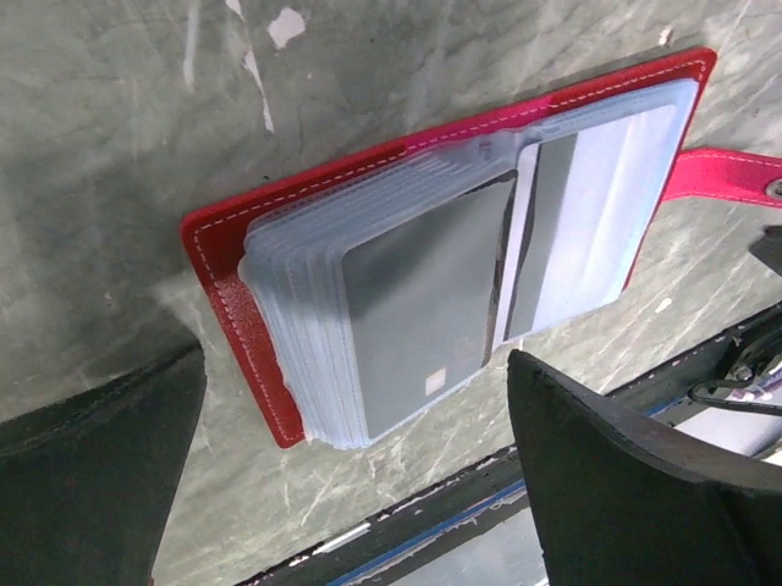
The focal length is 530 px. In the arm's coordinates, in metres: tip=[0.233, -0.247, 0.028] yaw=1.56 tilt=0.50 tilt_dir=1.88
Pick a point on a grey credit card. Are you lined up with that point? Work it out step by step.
Grey credit card: pixel (418, 315)
Where the gripper would land: (353, 358)
Error right in the image ~ 0.020 m
Error up in the image ~ 0.010 m
Image right, in the arm's axes = (cos(yaw), sin(yaw)) = (cos(1.56), sin(1.56)) = (0.011, 1.000)
Image up, in the arm's axes = (-sin(yaw), cos(yaw)) = (-1.000, 0.011)
Move = error right * image right + error up * image up = 0.020 * (0.011, 1.000) + 0.010 * (-1.000, 0.011) = (-0.010, 0.020) m
Goal = tip + move = (0.233, -0.247) + (-0.010, 0.020) = (0.223, -0.227) m
Length of the move = sqrt((-0.010)**2 + 0.020**2) = 0.022 m
Lined up (within 0.02 m)? 0.022 >= 0.02, so no
